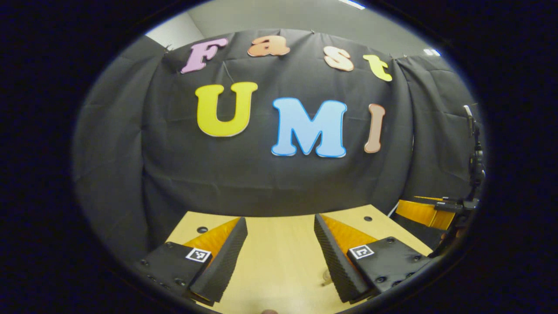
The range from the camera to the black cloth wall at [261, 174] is 557 mm.
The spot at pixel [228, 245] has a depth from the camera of 81 mm.
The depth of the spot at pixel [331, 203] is 640 mm.
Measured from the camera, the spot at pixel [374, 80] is 454 mm away.
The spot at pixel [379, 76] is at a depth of 440 mm.
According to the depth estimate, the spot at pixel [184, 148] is 483 mm from the camera.
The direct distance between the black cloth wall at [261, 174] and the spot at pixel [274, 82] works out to 415 mm.
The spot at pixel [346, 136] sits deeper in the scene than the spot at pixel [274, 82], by 85 mm.
